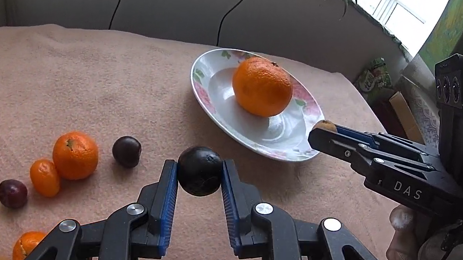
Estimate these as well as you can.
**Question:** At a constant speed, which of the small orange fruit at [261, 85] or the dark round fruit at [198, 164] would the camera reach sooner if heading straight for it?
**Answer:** The dark round fruit.

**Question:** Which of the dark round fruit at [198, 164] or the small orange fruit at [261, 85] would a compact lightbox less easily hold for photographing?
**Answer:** The small orange fruit.

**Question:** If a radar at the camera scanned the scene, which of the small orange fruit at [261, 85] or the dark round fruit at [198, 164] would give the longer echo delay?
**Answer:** The small orange fruit.

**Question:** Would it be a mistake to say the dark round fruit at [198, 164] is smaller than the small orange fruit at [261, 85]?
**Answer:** No.

